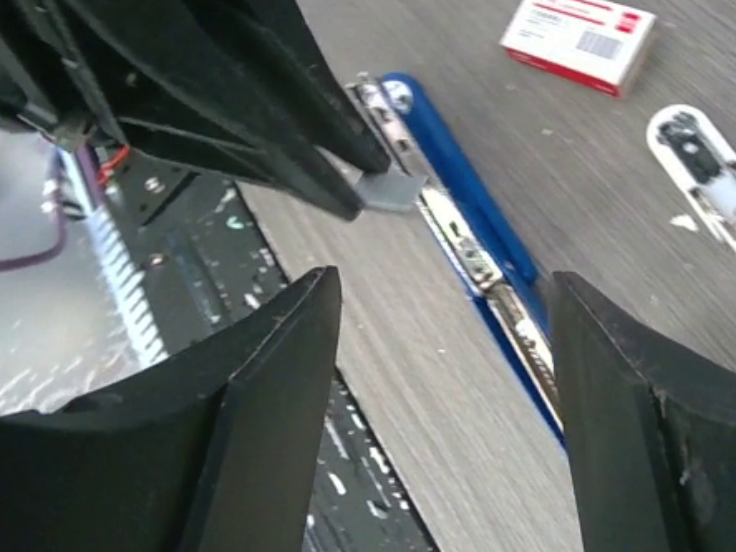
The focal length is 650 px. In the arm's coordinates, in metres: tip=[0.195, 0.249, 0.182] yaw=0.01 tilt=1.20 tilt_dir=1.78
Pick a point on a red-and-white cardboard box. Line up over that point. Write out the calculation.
Red-and-white cardboard box: pixel (590, 40)
Spot straight below the gripper: (617, 336)
Error right in the picture ≈ 0.002 m
Error up in the picture ≈ 0.138 m
Picture right, in the arm's axes = (cos(yaw), sin(yaw)) = (cos(0.01), sin(0.01)) = (1.000, 0.010)
Picture up, in the arm's axes = (-sin(yaw), cos(yaw)) = (-0.010, 1.000)
Move = error right × picture right + error up × picture up = 0.002 × (1.000, 0.010) + 0.138 × (-0.010, 1.000) = (0.001, 0.138) m
Target = tip + move = (0.195, 0.249) + (0.001, 0.138) = (0.196, 0.387) m
Distance to move = √(0.001² + 0.138²) = 0.138 m
Lined up to begin with (within 0.02 m)? 0.138 ≥ 0.02, so no
